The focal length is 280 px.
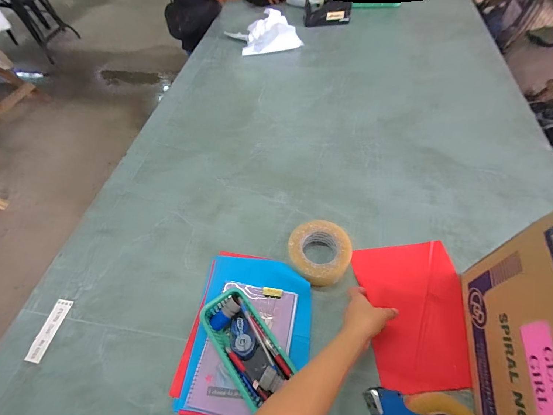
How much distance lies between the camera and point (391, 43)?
122.9cm

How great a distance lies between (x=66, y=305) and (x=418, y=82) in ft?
3.972

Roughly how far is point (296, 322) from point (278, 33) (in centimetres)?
117.6

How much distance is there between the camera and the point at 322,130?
89.3 cm

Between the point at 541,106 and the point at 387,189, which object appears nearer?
the point at 387,189

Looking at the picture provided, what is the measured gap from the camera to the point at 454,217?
0.683m

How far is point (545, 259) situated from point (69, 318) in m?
0.828

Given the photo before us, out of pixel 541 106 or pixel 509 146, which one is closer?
pixel 509 146

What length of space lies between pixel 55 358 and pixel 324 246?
0.575 m

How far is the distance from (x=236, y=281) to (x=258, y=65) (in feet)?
3.055

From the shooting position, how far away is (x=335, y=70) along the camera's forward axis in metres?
1.100

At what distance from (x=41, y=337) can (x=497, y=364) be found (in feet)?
2.704

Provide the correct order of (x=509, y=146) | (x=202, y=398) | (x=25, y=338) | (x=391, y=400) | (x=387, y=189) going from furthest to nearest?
1. (x=509, y=146)
2. (x=387, y=189)
3. (x=25, y=338)
4. (x=202, y=398)
5. (x=391, y=400)

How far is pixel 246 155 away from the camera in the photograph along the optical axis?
2.758ft

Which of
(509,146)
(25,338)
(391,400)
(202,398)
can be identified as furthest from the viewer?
(509,146)

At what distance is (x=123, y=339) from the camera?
557mm

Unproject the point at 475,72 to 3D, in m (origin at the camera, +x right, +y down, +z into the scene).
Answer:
(0.740, -0.504, 1.029)

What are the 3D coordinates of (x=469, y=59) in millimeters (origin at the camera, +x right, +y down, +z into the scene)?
(768, -591, 1100)

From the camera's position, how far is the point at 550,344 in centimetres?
34.8

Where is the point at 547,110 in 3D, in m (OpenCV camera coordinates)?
(1.970, -0.707, 2.007)

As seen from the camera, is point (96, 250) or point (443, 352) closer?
point (443, 352)

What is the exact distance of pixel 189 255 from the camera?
2.124 feet

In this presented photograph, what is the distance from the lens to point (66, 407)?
0.498m
